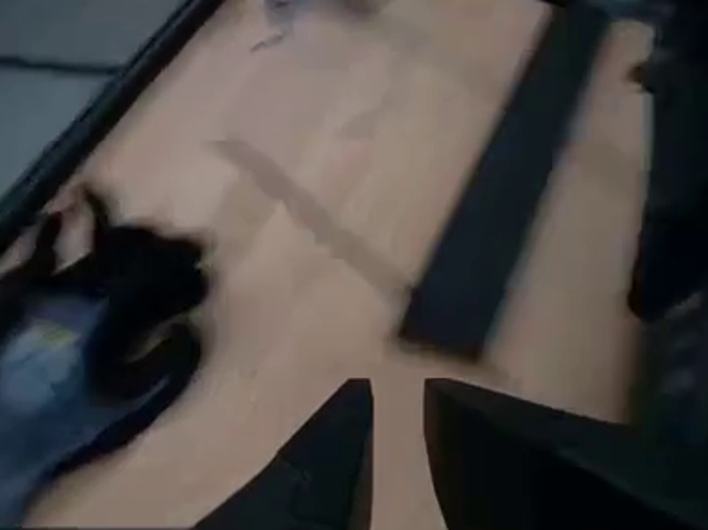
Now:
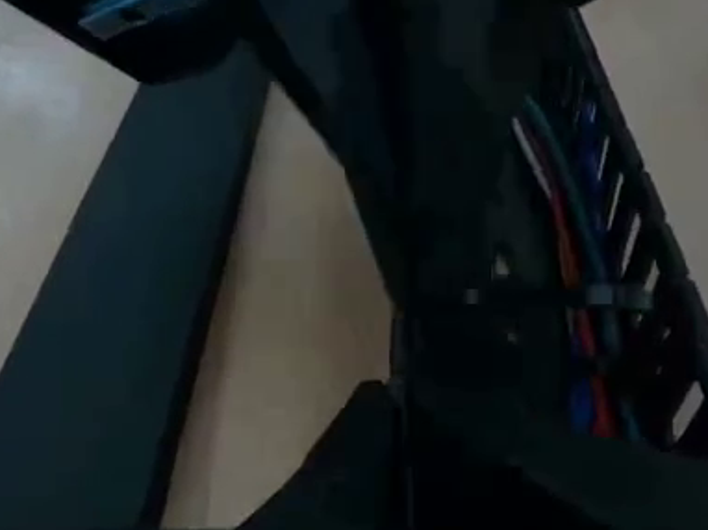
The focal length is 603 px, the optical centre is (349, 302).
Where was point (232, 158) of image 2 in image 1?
[552, 148]
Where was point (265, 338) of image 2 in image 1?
[557, 237]
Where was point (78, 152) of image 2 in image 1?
[465, 125]
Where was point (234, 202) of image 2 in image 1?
[550, 171]
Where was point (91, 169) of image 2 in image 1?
[473, 136]
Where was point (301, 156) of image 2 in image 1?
[587, 154]
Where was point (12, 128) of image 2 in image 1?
[427, 103]
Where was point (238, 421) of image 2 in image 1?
[541, 267]
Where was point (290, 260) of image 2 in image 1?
[574, 206]
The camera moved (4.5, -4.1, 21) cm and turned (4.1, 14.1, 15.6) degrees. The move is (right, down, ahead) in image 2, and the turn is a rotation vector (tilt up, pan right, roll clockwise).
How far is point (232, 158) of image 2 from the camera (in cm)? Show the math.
Same point in image 1: (552, 148)
Lens distortion: small
With the camera's turn undone = (552, 148) rotated by (-4.1, -14.1, -15.6) degrees = (357, 172)
Shift in x = 357 - 232 = 125 px
Pixels from centre = 357 - 349 = 8 px
Depth = (focal length * move right - pixels from centre * move ahead) / shift = (603 * 4.5 - 8 * 21) / 125 = (2713.5 - 168) / 125 = 2545.5 / 125 = 20.4 cm
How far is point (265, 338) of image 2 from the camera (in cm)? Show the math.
Same point in image 1: (557, 237)
Lens distortion: small
With the camera's turn undone = (557, 237) rotated by (-4.1, -14.1, -15.6) degrees = (384, 251)
Shift in x = 384 - 265 = 119 px
Pixels from centre = 384 - 349 = 35 px
Depth = (focal length * move right - pixels from centre * move ahead) / shift = (603 * 4.5 - 35 * 21) / 119 = (2713.5 - 735) / 119 = 1978.5 / 119 = 16.6 cm
